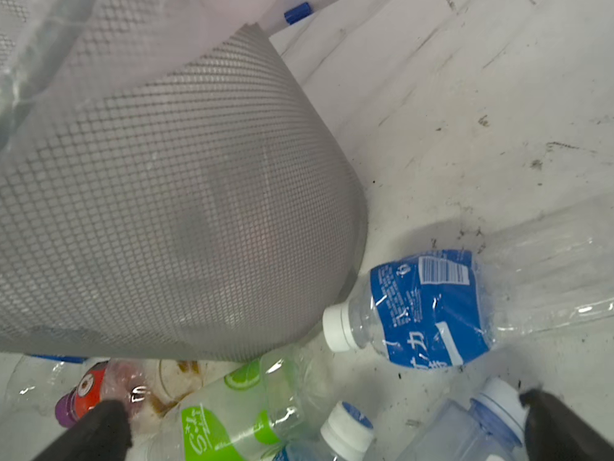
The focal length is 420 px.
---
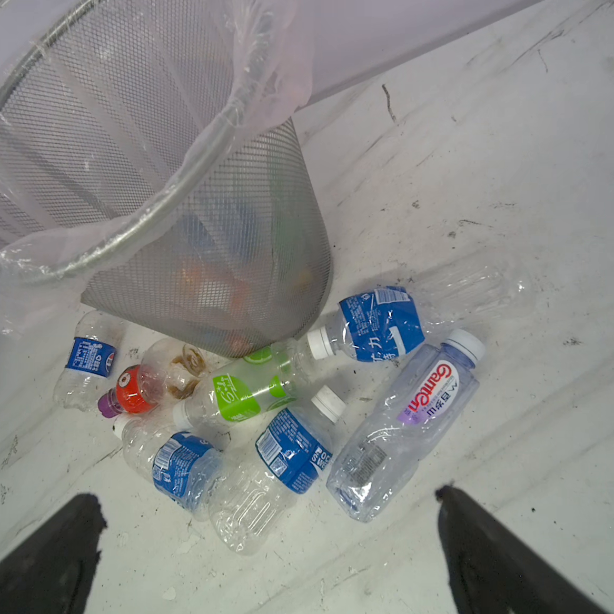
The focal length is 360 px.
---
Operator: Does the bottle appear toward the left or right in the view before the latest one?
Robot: right
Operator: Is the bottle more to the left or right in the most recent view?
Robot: right
